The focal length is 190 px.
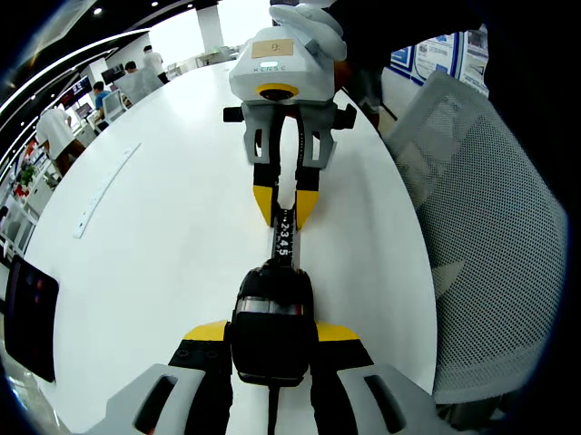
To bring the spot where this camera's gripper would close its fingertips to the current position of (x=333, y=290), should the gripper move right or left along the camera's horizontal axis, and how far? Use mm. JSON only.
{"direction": "right", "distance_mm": 46}

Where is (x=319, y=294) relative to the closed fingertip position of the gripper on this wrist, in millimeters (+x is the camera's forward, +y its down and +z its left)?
(57, 3, -31)

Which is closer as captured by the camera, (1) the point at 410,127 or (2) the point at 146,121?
(1) the point at 410,127

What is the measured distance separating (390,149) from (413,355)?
342 mm

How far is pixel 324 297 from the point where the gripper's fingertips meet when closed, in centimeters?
6.6

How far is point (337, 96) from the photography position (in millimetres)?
426

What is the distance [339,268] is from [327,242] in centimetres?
3.2

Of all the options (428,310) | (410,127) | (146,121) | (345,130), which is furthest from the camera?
(146,121)

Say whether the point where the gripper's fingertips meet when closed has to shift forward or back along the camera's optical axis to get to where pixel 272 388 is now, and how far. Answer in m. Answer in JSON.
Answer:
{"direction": "back", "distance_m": 0.036}

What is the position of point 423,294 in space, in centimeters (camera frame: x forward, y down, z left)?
(15.9, 7.0, -15.2)

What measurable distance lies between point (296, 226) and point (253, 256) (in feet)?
0.181

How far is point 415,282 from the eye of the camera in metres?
0.167

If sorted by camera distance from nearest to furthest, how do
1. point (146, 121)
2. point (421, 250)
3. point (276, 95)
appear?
point (276, 95) → point (421, 250) → point (146, 121)

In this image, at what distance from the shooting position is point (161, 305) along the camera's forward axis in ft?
0.562

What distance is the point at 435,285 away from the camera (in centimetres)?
18.3

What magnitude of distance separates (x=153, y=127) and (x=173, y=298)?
0.549 metres

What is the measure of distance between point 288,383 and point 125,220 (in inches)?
12.70

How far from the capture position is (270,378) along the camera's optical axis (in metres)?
0.078

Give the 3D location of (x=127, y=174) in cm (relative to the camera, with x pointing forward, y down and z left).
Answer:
(31.6, -12.3, 34.4)

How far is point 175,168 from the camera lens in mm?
295

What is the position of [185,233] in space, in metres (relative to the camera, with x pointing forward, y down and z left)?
(0.219, 0.005, 0.120)

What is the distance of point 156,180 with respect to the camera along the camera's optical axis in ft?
0.929

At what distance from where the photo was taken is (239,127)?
0.347 meters

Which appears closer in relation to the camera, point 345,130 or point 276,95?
point 276,95

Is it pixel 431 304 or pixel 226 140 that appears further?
pixel 226 140

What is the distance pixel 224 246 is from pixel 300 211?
90 mm

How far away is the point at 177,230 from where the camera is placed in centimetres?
22.2
